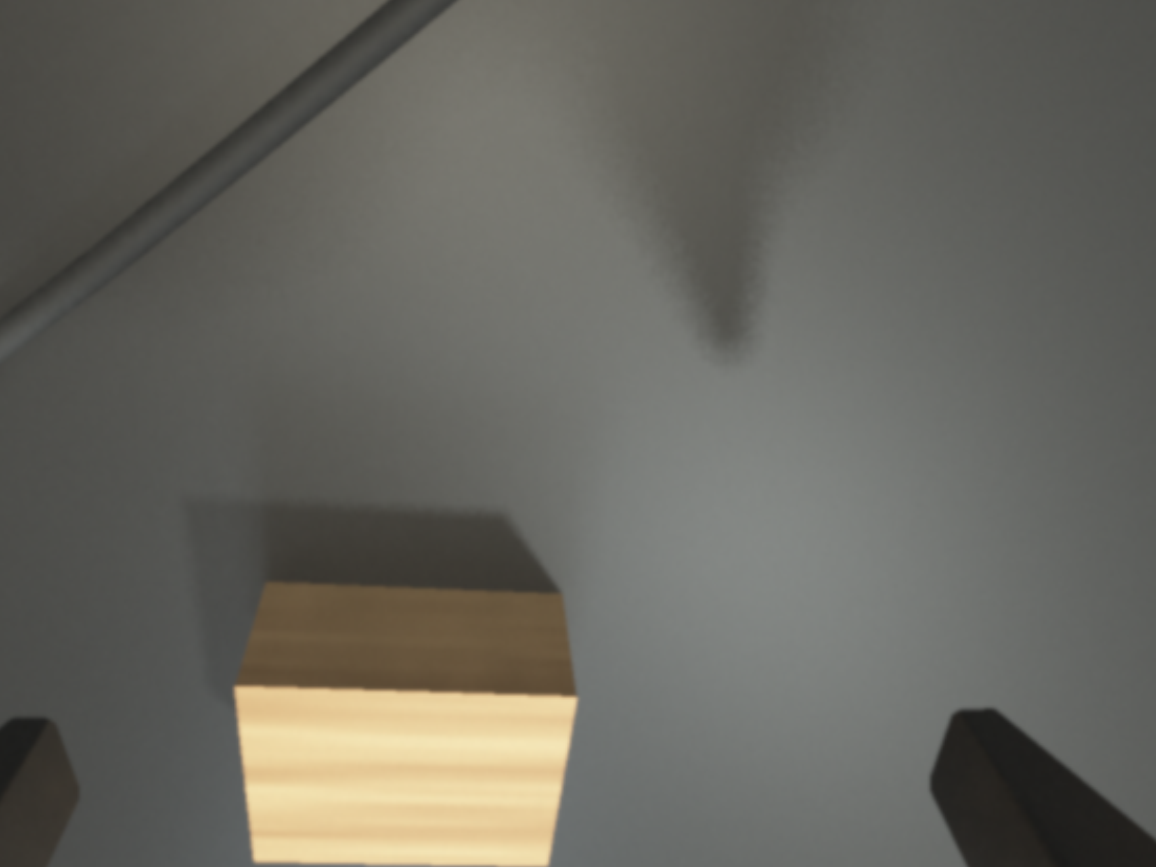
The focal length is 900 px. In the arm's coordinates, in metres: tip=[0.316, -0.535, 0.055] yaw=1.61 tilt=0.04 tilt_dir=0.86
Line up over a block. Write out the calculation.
Block: pixel (405, 725)
Where the gripper would land: (495, 523)
Gap right in the image ≈ -0.014 m
Gap up in the image ≈ -0.017 m
Image right, in the arm's axes = (cos(yaw), sin(yaw)) = (cos(1.61), sin(1.61)) = (-0.039, 0.999)
Image up, in the arm's axes = (-sin(yaw), cos(yaw)) = (-0.999, -0.039)
Move = gap right * image right + gap up * image up = -0.014 * (-0.039, 0.999) + (-0.017) * (-0.999, -0.039) = (0.018, -0.013) m
Target = tip + move = (0.316, -0.535) + (0.018, -0.013) = (0.334, -0.548) m
Distance to move = sqrt(0.018^2 + (-0.013)^2) = 0.022 m
Lined up before the move (within 0.02 m)? 0.022 >= 0.02, so no
